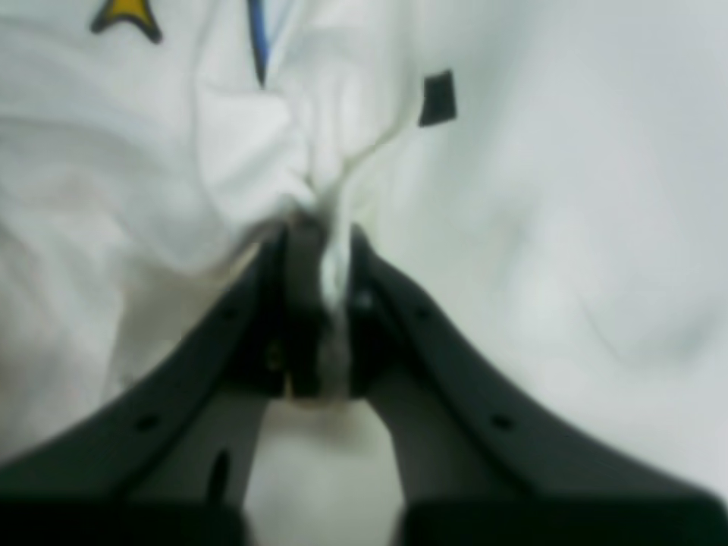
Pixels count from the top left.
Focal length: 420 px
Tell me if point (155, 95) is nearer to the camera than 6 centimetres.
no

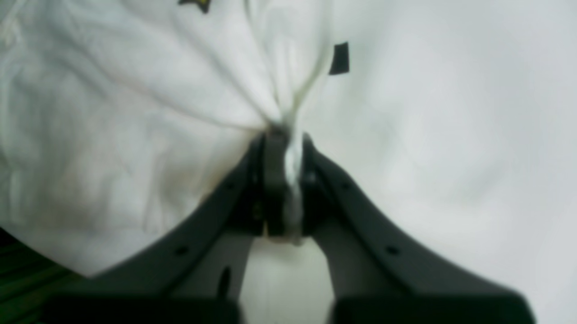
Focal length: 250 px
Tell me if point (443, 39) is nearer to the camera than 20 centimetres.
yes

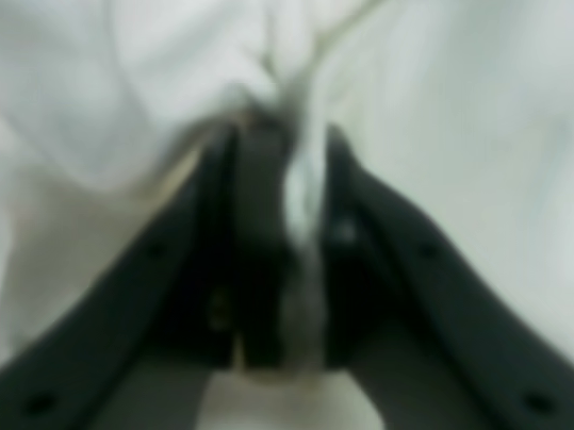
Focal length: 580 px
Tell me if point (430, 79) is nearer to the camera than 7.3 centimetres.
no

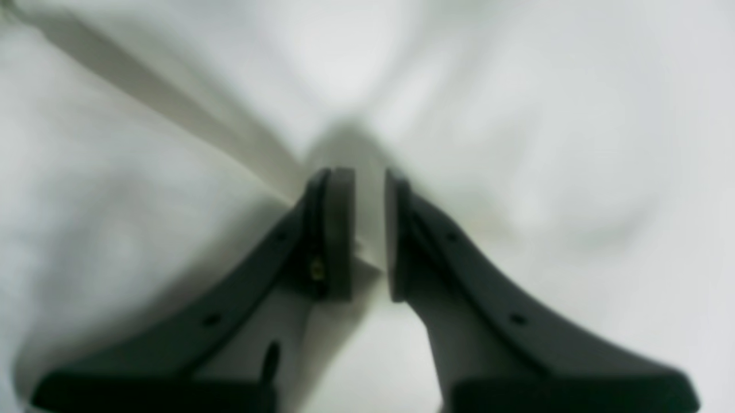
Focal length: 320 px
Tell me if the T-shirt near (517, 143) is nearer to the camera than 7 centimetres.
no

